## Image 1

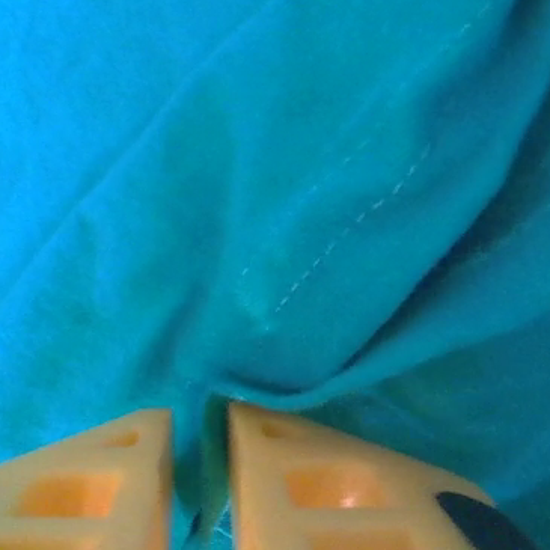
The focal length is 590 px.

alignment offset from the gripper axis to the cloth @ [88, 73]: 2.0 cm to the left and 5.0 cm up.
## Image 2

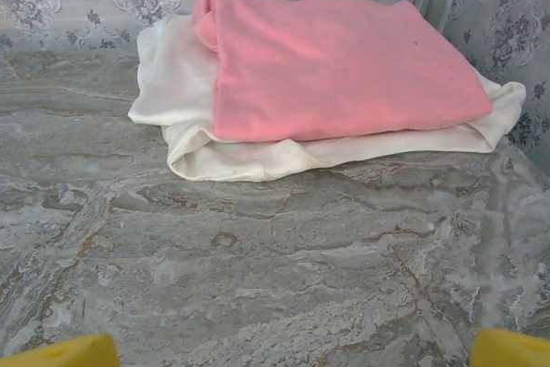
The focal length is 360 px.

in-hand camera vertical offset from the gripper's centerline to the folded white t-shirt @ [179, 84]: 4.3 cm up.
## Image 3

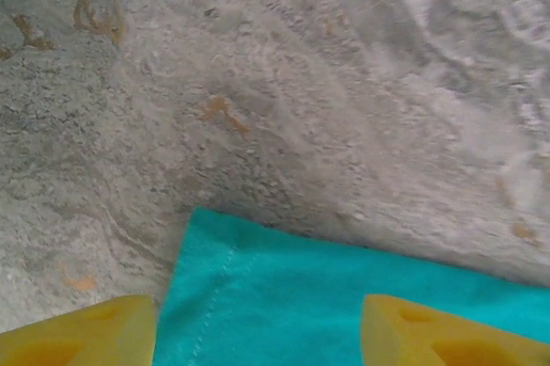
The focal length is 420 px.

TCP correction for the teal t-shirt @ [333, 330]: 2.3 cm to the right and 2.7 cm down.
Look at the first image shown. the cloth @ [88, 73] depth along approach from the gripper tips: 3.4 cm.
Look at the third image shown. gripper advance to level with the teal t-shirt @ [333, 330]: 2.2 cm.
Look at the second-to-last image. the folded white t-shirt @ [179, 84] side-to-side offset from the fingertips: 8.9 cm to the left.
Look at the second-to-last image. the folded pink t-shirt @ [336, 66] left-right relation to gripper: Right.
